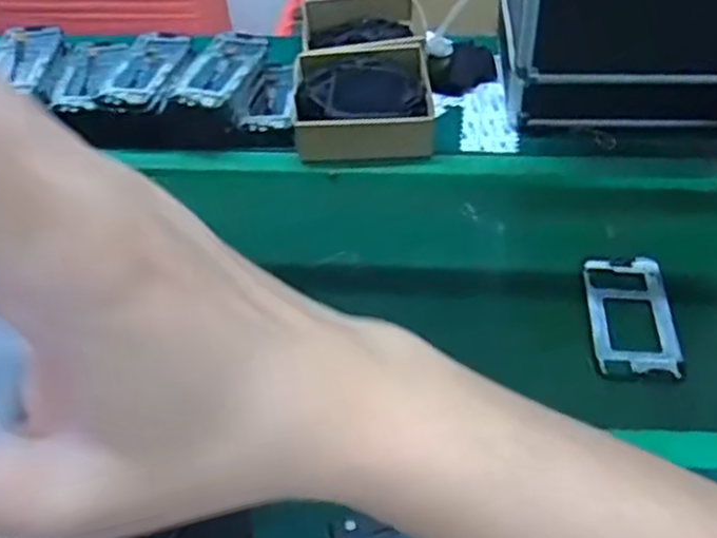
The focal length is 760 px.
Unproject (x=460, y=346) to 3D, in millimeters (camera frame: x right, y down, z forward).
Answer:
(98, 74, 723)

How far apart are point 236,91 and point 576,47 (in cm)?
40.5

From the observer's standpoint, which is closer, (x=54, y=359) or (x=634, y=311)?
(x=54, y=359)

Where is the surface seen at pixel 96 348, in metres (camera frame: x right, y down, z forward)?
(-0.052, 0.016, 0.153)

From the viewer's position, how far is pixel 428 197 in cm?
85.4

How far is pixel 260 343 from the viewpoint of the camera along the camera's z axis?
17.7 cm

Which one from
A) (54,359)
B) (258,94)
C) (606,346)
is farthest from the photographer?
(258,94)

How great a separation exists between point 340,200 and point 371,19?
41.4 cm

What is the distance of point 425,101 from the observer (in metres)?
0.953

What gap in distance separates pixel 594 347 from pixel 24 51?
2.662 ft

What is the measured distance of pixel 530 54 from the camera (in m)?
0.834

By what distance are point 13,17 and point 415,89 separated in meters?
1.623

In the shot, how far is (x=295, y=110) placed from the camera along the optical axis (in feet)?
3.094

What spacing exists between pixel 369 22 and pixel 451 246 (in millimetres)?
466

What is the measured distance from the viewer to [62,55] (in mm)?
1030

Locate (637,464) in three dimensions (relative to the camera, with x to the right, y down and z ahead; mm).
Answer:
(87, 61, 233)

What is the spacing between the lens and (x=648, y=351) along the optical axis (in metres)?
0.675

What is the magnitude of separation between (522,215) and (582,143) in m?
0.161

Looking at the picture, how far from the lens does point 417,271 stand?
0.822m

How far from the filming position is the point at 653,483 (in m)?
0.229

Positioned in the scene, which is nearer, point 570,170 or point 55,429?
point 55,429

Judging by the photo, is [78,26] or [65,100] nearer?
[65,100]

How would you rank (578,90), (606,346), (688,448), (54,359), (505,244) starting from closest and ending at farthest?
(54,359) → (688,448) → (606,346) → (505,244) → (578,90)
